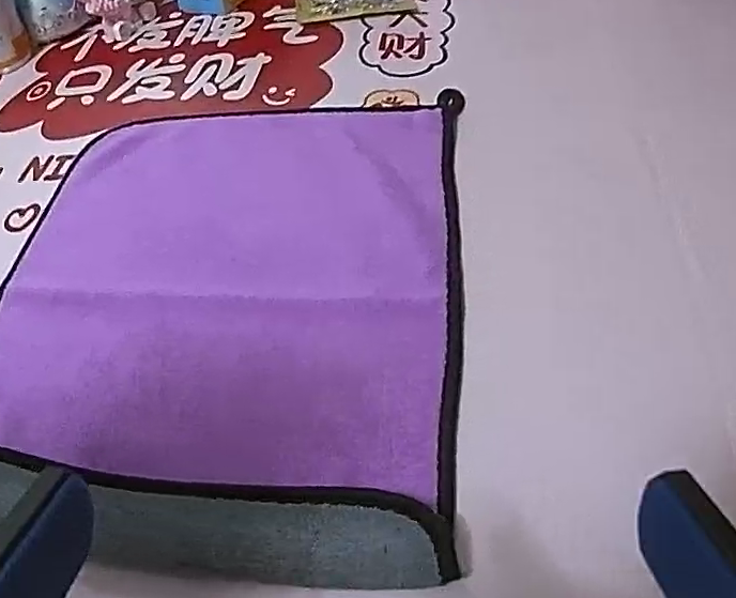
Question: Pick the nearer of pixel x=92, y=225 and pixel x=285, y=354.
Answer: Pixel x=285, y=354

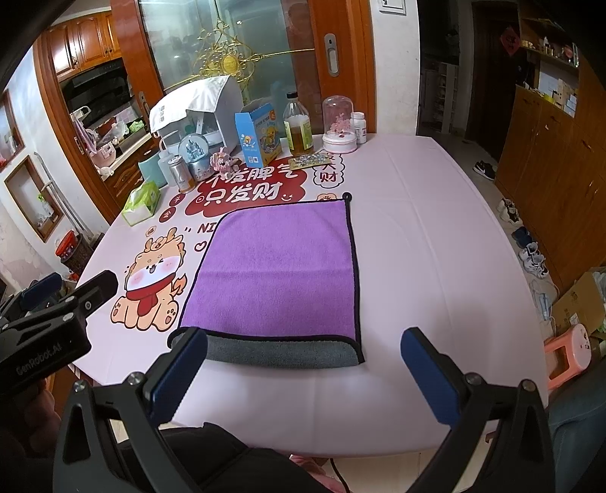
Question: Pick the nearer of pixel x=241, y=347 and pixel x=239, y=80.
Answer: Pixel x=241, y=347

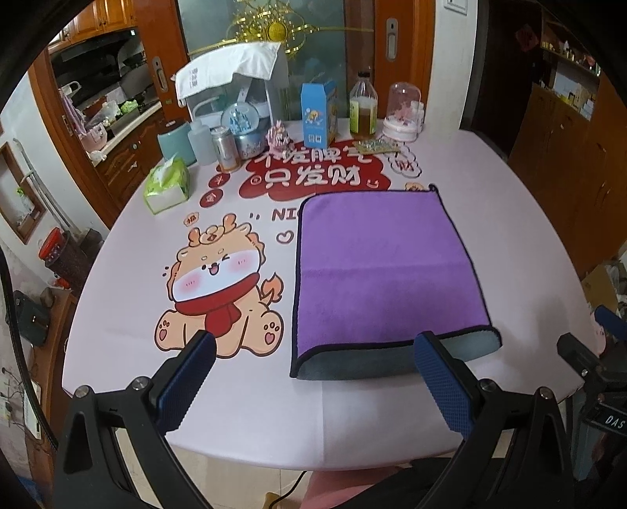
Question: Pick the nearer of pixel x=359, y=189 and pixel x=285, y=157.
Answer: Pixel x=359, y=189

